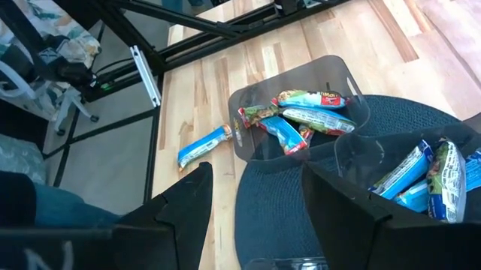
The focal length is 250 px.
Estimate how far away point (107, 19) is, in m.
0.516
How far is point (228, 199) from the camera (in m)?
0.430
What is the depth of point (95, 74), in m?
0.723
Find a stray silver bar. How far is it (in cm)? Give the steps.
Pixel: (139, 57)
Endpoints: (134, 45), (159, 106)
Size in pixels = sqrt((159 - 134)^2 + (106 - 45)^2) = 66 px
True size ≈ 15.4 cm
Depth = focal length * true size / size in pixels = 250 * 15.4 / 66 = 58.3 cm
